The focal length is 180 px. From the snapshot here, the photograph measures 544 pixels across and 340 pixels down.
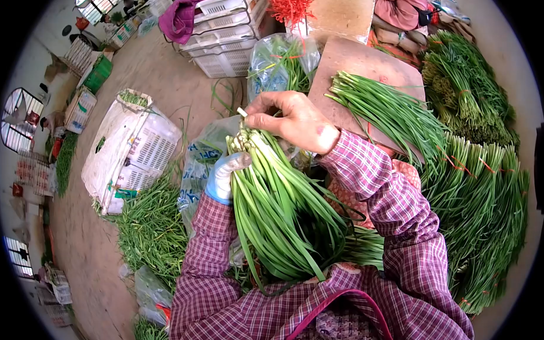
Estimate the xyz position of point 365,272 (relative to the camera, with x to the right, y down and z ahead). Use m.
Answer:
(0.167, 0.185, 0.256)

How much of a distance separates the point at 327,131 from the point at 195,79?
123.5 cm

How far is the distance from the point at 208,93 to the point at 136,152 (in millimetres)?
576

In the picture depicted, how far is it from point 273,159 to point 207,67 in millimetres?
988

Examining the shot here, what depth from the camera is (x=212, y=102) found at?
0.998 metres

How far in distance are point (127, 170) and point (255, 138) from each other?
82.4 cm

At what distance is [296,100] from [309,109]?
19mm

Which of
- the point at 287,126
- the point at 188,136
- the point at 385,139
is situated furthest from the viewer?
the point at 188,136

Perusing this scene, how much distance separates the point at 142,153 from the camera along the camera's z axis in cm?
73.6

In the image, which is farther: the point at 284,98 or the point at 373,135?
the point at 373,135

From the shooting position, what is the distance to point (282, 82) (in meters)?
0.585

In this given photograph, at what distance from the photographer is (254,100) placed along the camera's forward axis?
0.773 feet

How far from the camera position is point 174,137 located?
0.926m

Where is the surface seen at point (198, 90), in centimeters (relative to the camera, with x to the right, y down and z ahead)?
(-50.0, -53.8, 106.9)

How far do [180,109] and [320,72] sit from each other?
0.954 m

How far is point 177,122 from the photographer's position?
1024 mm

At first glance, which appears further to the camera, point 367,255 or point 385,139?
point 385,139

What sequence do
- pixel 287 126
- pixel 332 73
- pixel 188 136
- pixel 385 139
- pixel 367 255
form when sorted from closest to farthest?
pixel 287 126, pixel 367 255, pixel 385 139, pixel 332 73, pixel 188 136

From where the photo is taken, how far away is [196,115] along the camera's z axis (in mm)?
1004

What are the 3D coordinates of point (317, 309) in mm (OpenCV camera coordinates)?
(54, 166, 163)

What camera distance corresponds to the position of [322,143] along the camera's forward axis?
20.2 centimetres

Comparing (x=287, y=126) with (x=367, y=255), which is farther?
(x=367, y=255)

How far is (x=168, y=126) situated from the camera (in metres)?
0.819
